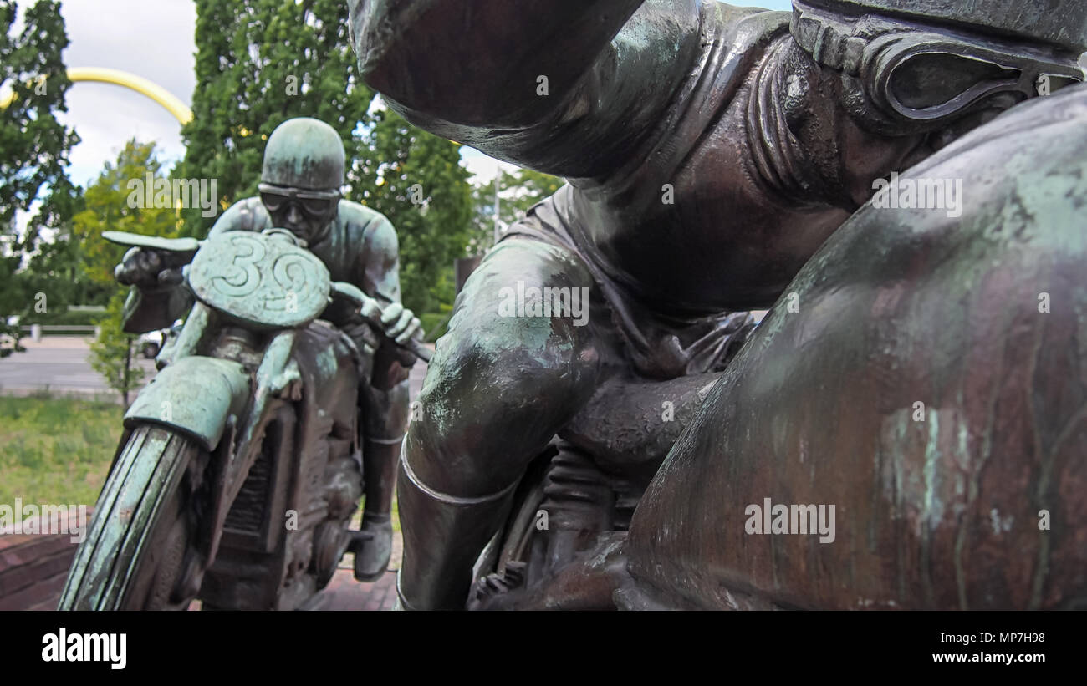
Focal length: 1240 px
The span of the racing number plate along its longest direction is 31 cm.
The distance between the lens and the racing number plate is 275 cm.
